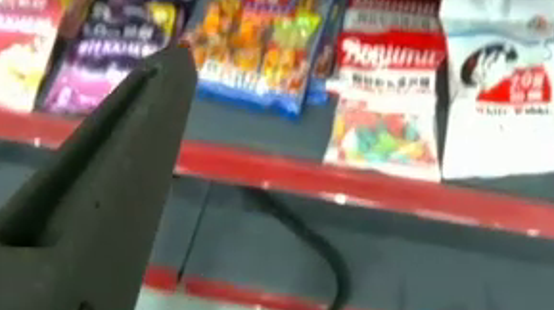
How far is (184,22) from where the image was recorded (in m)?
0.78

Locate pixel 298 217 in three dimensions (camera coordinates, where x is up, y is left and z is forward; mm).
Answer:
(-104, -40, 1084)

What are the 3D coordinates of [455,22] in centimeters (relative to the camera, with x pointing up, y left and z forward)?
(15.2, -20.4, 69.6)

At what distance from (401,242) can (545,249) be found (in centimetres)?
24.2

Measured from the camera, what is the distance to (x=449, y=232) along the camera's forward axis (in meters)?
1.05

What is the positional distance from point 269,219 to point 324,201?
0.318 feet

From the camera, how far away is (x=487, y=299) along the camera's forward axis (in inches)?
39.34

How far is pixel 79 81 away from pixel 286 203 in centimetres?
45.3

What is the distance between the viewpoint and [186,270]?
1071mm

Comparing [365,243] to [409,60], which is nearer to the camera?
[409,60]

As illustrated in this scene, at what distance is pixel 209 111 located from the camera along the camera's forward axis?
72.6 cm

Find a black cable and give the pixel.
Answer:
(336, 272)

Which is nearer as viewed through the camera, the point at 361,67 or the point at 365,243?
the point at 361,67

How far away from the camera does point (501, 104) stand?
66.3 cm

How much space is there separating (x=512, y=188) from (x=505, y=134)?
58mm

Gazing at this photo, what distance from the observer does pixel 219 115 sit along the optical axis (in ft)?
2.37

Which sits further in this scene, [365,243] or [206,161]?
[365,243]

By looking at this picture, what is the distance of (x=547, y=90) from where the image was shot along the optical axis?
66.1 cm
